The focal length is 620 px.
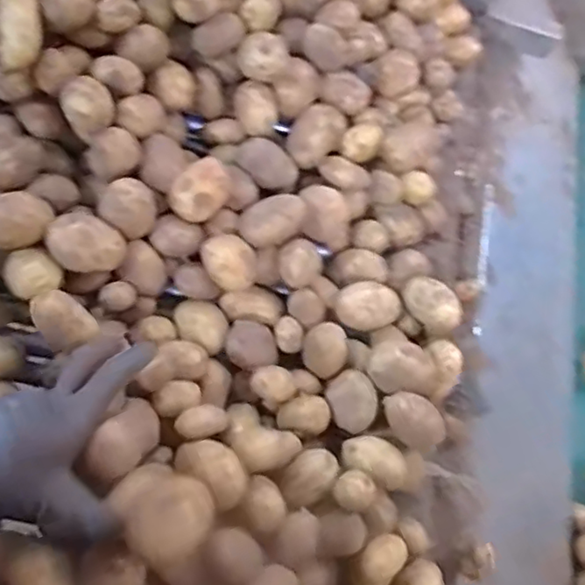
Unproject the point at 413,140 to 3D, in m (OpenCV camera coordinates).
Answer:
(0.122, -0.153, 0.619)

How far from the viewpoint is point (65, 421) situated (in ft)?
1.384

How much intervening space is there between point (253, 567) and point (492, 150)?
20.99 inches

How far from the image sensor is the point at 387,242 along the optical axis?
601 mm

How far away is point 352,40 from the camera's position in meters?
0.631

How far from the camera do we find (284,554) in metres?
0.454

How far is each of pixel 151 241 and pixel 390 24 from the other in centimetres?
35.0

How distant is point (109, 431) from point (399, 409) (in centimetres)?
23.1

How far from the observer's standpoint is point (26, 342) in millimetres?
529

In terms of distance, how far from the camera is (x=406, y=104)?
675 mm

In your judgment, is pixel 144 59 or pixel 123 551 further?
pixel 144 59

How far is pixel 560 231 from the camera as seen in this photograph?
0.800 m

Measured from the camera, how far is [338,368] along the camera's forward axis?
54.3 centimetres

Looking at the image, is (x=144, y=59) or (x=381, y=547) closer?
(x=381, y=547)

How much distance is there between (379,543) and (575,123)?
0.685m

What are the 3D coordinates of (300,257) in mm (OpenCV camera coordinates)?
(7, -32, 548)

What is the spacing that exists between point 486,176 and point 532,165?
0.340 feet

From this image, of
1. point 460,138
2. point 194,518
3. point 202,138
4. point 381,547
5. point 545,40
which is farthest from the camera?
point 545,40

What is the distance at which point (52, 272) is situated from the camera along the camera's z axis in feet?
1.619

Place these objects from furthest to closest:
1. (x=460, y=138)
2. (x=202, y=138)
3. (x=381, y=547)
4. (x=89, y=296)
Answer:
(x=460, y=138)
(x=202, y=138)
(x=89, y=296)
(x=381, y=547)

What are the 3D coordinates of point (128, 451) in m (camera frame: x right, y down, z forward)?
(-0.117, 0.113, 0.439)

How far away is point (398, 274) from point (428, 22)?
0.291 metres

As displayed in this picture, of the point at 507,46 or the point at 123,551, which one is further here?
the point at 507,46
